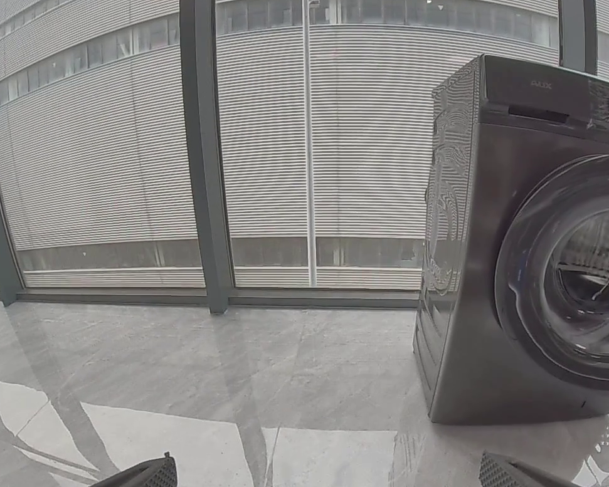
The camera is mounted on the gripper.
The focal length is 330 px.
- farthest of point [446, 246] and point [131, 233]: point [131, 233]
- camera-to-point [286, 178] distance: 1.34 metres
- camera depth of point [283, 323]: 1.27 metres
- nearer to lens (point [68, 198] / point [445, 40]): point [445, 40]
- point [354, 337] observed depth: 1.15 metres
- distance between point [354, 337] and point [283, 323]: 0.30 metres
